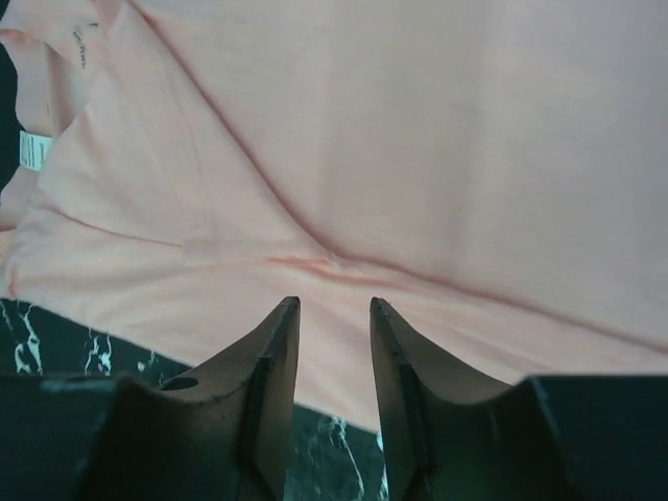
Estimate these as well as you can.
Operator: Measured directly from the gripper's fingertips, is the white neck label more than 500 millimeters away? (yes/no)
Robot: no
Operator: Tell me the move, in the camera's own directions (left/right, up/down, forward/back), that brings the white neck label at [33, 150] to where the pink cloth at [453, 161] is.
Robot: right by 285 millimeters / down by 21 millimeters / back by 54 millimeters
